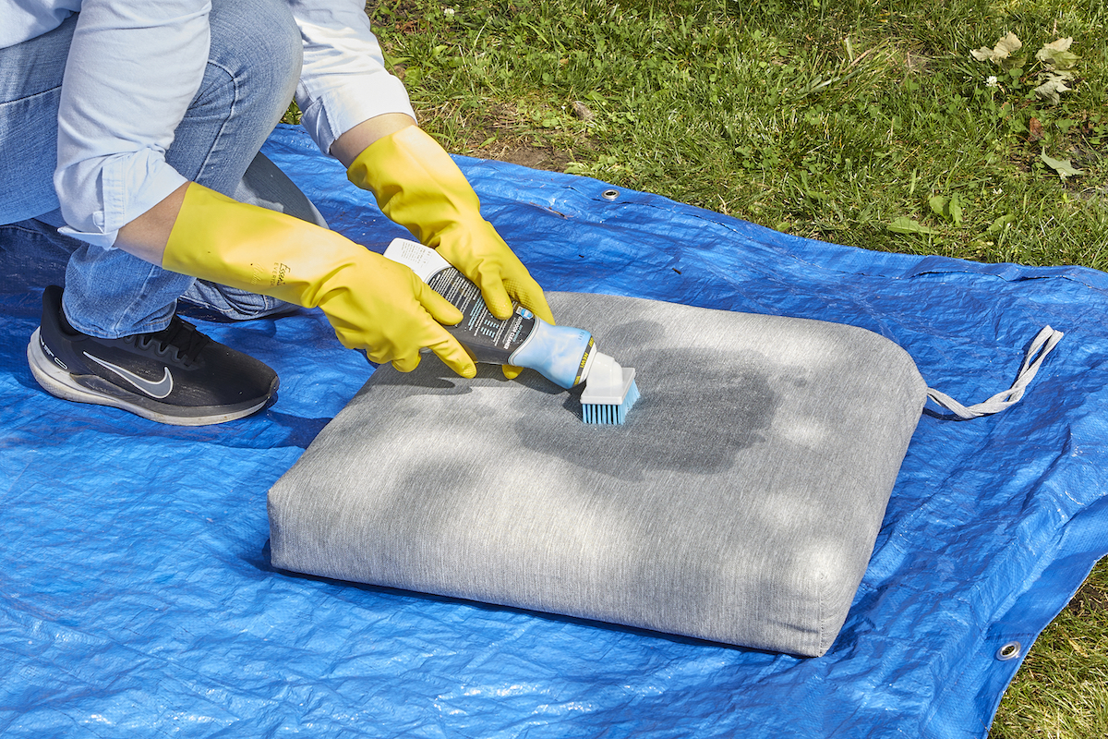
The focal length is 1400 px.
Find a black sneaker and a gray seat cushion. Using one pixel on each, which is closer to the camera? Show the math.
Black sneaker: at (149, 370), depth: about 154.4 cm
Gray seat cushion: at (628, 496), depth: about 129.9 cm
Comparison: 129.9 < 154.4
Closer to the camera: gray seat cushion
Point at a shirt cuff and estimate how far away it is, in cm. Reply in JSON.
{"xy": [353, 109], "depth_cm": 150.2}
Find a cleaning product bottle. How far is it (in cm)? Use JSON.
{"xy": [524, 338], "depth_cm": 139.7}
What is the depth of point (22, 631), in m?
1.309
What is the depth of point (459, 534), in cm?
129.4
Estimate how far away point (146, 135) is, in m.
1.311
